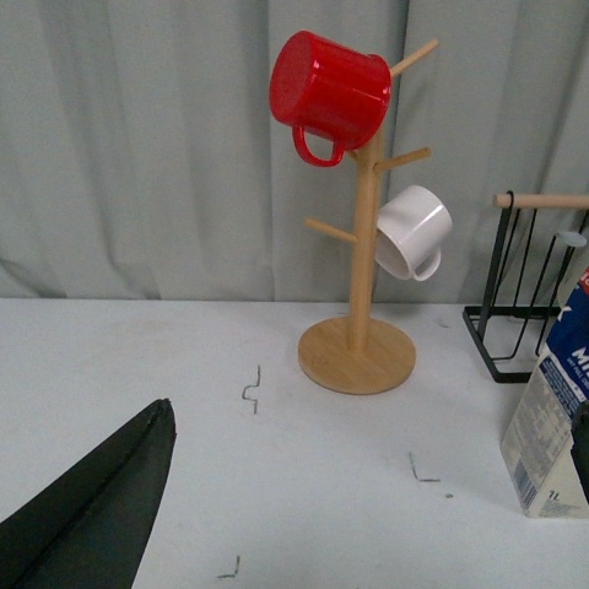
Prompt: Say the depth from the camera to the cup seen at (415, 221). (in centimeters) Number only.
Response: 46

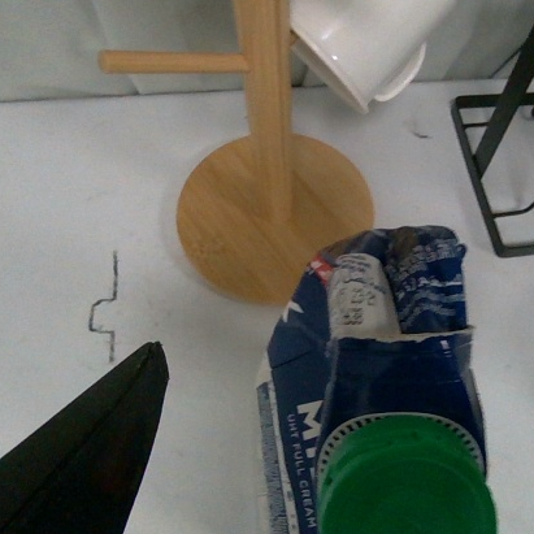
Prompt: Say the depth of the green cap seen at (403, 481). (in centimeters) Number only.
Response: 8

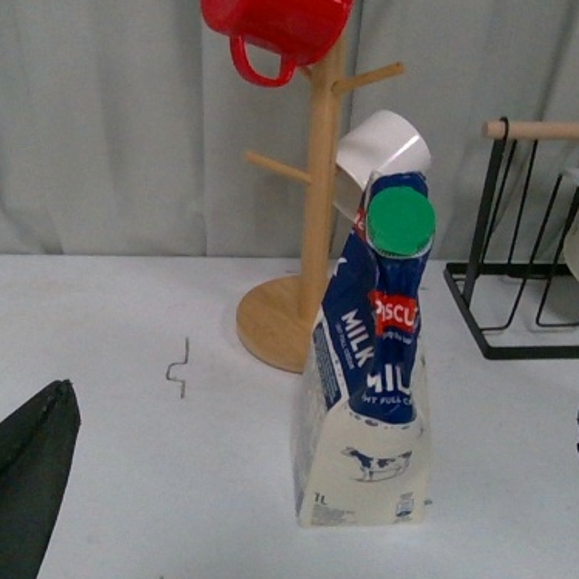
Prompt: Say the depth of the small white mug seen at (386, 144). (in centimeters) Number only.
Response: 46

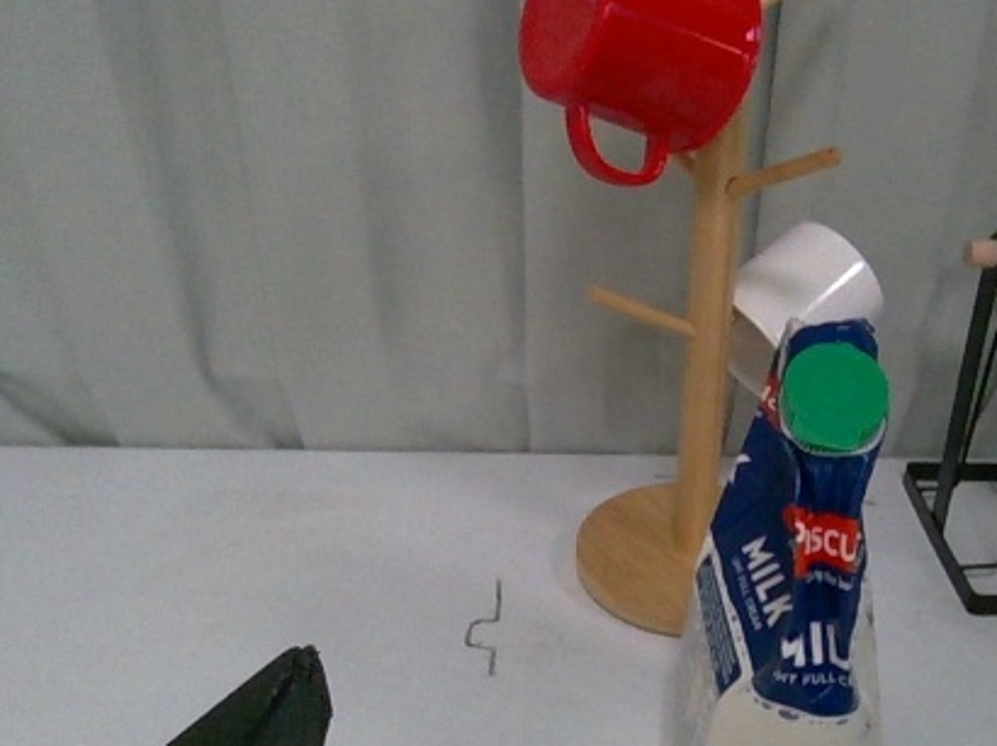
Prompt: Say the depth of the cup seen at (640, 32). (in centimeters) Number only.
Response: 34

